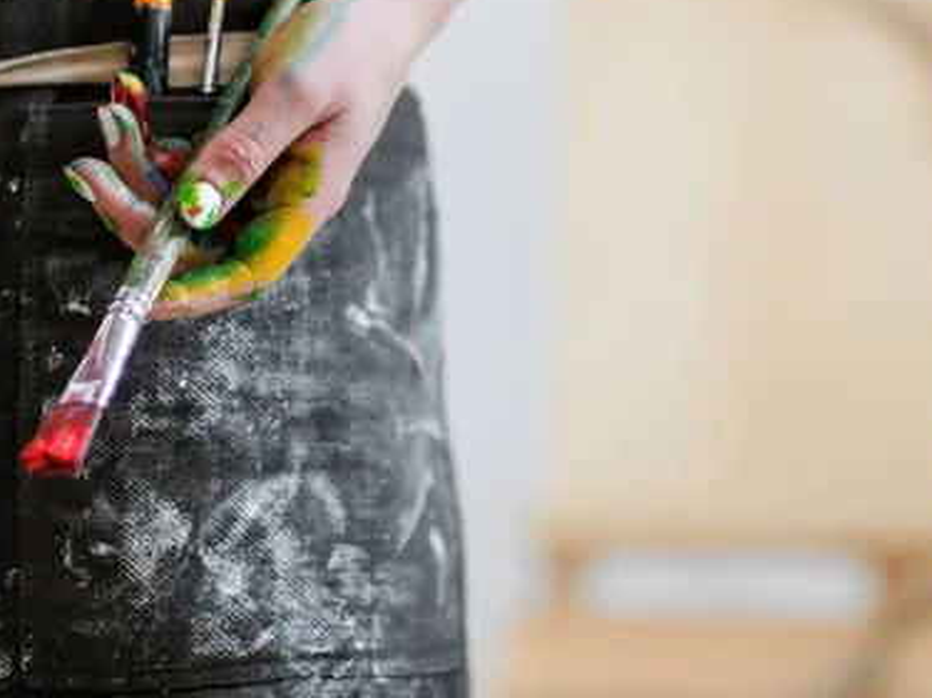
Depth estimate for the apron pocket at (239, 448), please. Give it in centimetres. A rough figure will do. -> 136 centimetres
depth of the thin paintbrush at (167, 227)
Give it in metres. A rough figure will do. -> 1.23 metres
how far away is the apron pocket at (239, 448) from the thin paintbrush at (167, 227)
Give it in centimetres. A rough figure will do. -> 17 centimetres
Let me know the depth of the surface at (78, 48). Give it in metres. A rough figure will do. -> 1.38 metres
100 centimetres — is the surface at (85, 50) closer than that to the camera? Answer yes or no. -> No
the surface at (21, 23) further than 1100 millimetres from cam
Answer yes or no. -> Yes
